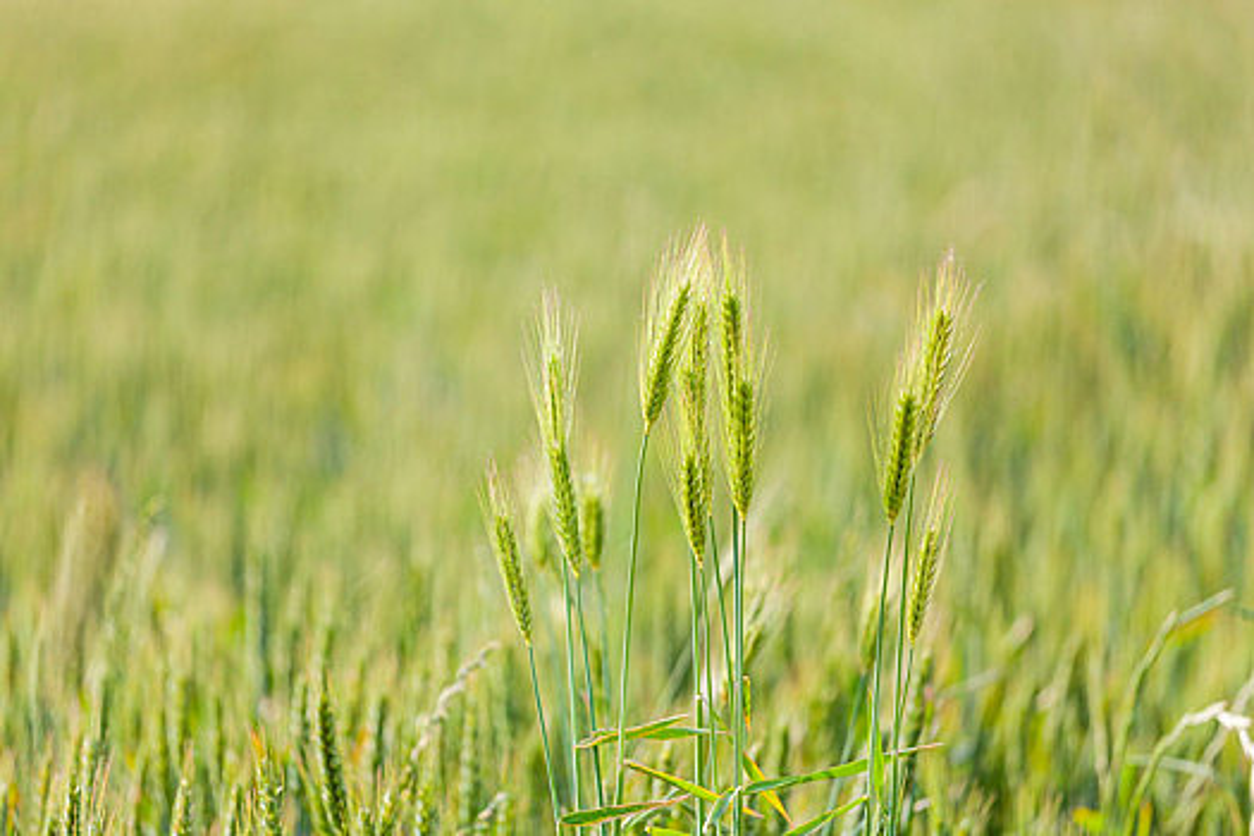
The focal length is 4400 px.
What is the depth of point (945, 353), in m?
1.853
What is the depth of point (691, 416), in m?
1.852
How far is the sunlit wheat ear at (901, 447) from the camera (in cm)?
183.8
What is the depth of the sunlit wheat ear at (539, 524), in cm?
202.3
